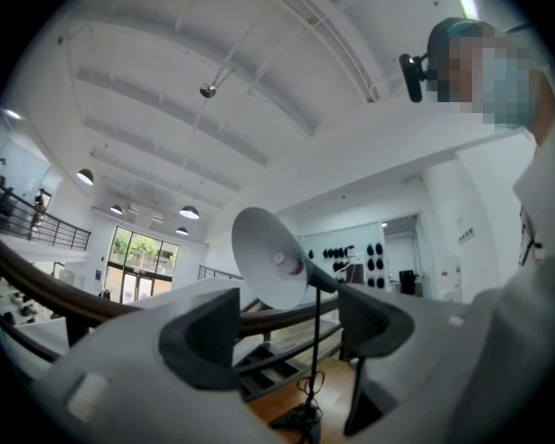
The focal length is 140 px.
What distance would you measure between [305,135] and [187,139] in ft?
8.93

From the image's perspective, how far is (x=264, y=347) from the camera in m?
1.56

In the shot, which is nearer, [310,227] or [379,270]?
[379,270]

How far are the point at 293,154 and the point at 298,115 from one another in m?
0.74

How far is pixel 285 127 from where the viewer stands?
90.93 inches

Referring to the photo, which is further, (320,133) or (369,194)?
(369,194)

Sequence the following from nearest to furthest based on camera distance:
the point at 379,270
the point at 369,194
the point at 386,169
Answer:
the point at 386,169, the point at 379,270, the point at 369,194

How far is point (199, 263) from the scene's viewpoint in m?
5.84

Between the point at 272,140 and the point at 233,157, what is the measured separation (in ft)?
3.65

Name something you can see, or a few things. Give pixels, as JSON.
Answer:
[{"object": "desk lamp", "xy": [269, 268]}]

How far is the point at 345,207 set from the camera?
11.209 ft

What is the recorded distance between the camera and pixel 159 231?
4.93m

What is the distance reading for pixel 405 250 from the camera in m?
4.24

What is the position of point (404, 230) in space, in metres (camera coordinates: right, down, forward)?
(5.281, 0.351, 4.393)

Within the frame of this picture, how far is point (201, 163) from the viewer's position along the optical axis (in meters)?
3.39

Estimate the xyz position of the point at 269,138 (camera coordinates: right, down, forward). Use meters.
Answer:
(-0.184, -1.814, 2.710)

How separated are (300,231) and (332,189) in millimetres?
2899

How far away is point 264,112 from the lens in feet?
7.05
